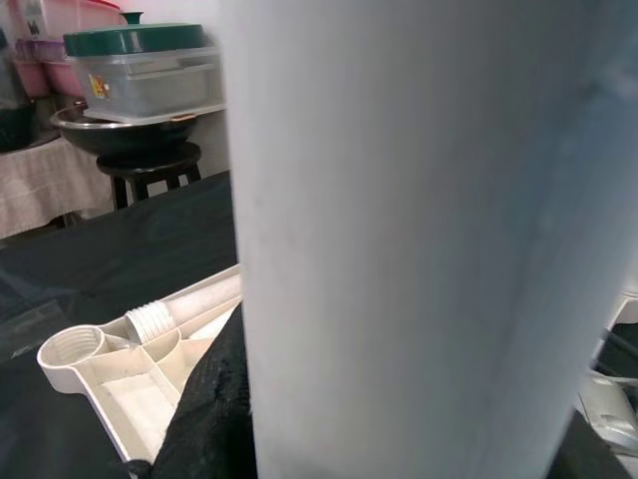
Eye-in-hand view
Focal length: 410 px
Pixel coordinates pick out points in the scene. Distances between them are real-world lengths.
how far between pixel <182, 405> and pixel <493, 448>
Answer: Around 5.0 centimetres
Work out how far pixel <493, 448> is from the camera's viewpoint.
Answer: Around 6.4 centimetres
Which is closest to the camera between pixel <500, 430> and pixel <428, 47>?
Answer: Pixel <428, 47>
